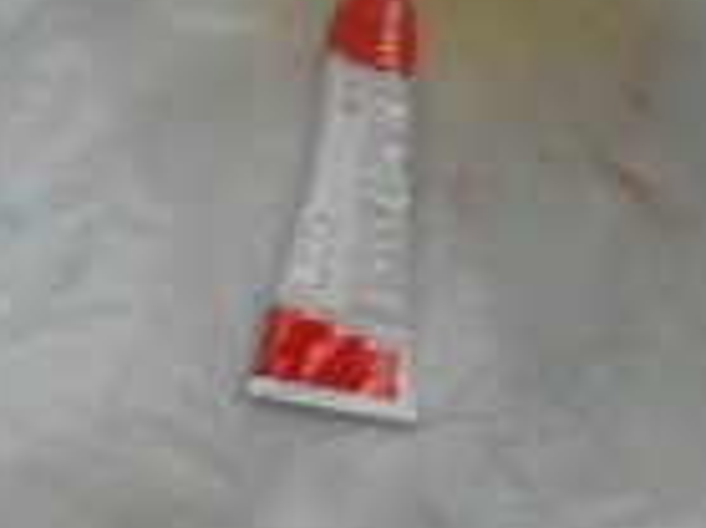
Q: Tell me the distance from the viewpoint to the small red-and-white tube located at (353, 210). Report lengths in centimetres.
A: 24.4 centimeters.
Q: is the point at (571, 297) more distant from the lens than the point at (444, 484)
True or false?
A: True.
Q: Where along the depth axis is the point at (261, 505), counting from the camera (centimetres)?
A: 20.6 centimeters.
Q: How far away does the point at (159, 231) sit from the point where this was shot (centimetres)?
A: 24.0 centimeters.
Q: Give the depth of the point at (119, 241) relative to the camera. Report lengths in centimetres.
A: 23.6 centimeters.
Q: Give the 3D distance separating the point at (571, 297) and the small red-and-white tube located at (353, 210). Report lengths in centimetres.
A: 5.3 centimeters.
